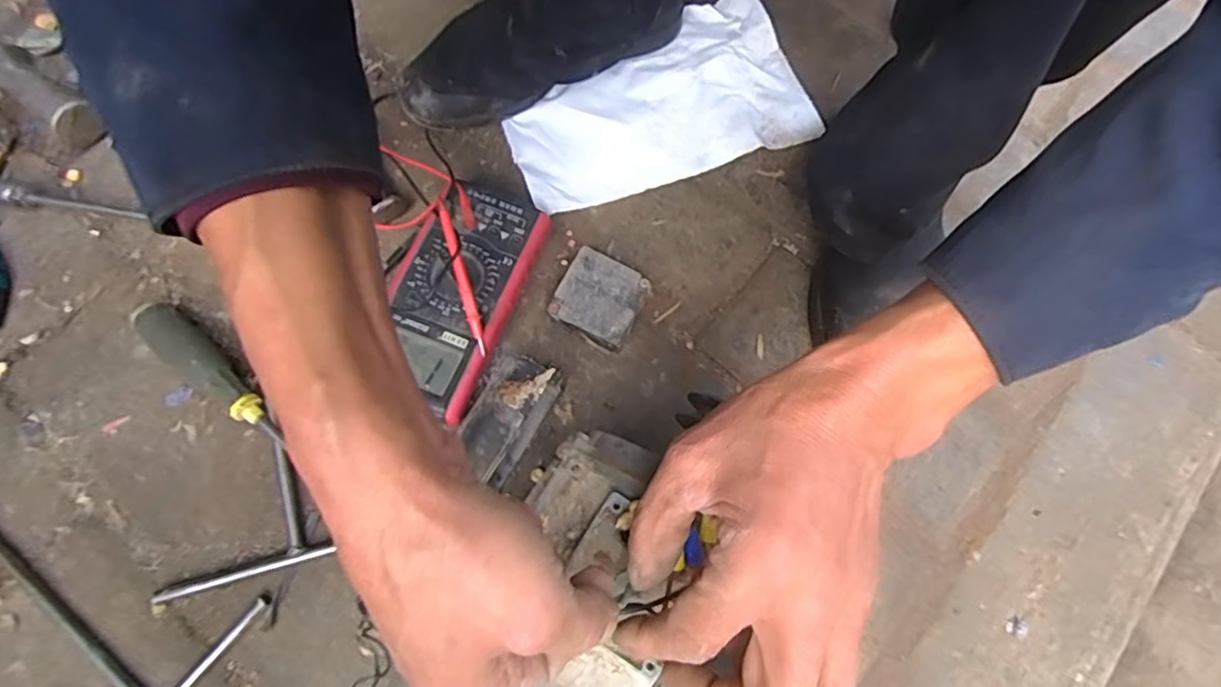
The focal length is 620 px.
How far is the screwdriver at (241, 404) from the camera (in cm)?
44.5
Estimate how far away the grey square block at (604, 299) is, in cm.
48.3
